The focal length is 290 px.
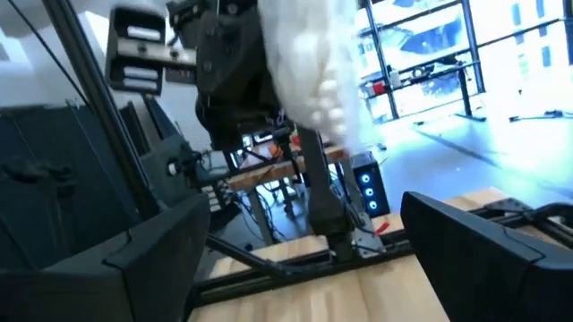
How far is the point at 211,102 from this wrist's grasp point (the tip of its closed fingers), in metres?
0.14

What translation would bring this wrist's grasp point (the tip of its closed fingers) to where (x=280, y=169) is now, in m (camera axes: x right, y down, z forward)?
(-0.036, 0.037, 1.531)

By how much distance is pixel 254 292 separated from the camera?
25.22 inches

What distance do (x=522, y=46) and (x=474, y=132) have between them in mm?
1782

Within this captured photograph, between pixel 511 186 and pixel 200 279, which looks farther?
pixel 511 186

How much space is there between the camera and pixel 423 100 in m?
4.40

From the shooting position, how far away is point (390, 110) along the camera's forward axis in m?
4.52

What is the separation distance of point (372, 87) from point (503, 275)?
4776 millimetres

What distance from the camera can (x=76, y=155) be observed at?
2653 millimetres

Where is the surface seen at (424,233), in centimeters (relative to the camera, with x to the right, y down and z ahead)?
(4.5, 2.4, 9.3)

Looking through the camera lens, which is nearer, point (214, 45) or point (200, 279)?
point (214, 45)

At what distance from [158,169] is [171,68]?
1.64 metres

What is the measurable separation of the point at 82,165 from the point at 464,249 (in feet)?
10.54

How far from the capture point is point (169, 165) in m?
1.59

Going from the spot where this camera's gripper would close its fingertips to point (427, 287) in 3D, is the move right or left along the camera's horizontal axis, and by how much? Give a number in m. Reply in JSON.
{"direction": "right", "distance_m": 0.235}

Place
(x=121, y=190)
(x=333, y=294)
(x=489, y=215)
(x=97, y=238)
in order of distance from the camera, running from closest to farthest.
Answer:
1. (x=333, y=294)
2. (x=489, y=215)
3. (x=97, y=238)
4. (x=121, y=190)

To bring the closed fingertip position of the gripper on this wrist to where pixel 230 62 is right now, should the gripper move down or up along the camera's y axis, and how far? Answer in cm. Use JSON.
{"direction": "up", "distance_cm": 7.9}

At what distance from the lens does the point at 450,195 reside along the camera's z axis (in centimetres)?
235.7

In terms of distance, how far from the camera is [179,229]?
8.1 cm

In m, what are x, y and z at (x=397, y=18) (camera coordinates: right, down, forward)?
(1.700, -2.131, 4.386)

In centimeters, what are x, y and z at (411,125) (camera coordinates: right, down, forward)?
(196.9, -52.9, 456.0)

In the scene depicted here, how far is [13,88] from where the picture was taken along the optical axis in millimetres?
3314

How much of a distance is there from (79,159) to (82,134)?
29.5 cm

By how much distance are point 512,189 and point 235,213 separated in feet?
6.80

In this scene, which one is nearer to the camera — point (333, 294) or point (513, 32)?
point (333, 294)

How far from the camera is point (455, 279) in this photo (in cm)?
8.0

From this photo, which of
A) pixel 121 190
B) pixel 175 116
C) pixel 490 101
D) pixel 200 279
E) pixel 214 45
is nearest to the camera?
pixel 214 45
